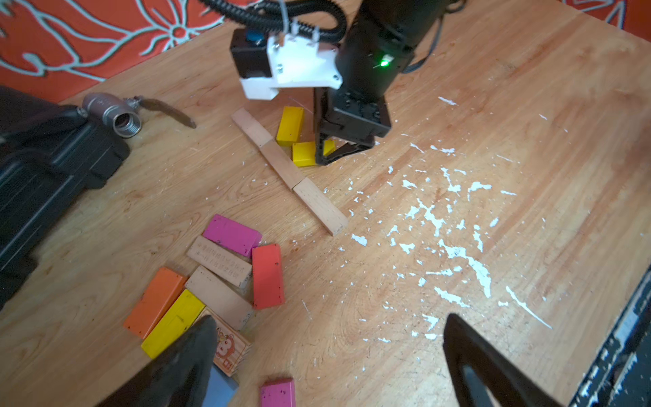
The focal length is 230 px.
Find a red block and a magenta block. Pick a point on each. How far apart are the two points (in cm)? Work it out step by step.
Red block: pixel (268, 265), depth: about 25.0 cm
Magenta block: pixel (231, 235), depth: about 26.5 cm
Gap across the image: about 5.4 cm
Depth gap = 26.5 - 25.0 = 1.5 cm
Distance = sqrt(gap across the image^2 + depth gap^2) = sqrt(5.4^2 + 1.5^2) = 5.6 cm
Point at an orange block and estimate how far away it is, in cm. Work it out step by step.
Position in the image: (165, 287)
Edges: (143, 294), (167, 310)
Size in pixels = sqrt((167 - 143)^2 + (310 - 294)^2) = 29 px
Physical size: about 3.1 cm
Distance from the camera = focal length * physical size / size in pixels = 230 * 3.1 / 29 = 24.6 cm
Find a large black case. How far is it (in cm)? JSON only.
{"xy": [62, 154], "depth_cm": 25.6}
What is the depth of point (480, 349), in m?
0.07
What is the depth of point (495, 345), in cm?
22.7
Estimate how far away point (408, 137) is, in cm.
33.3
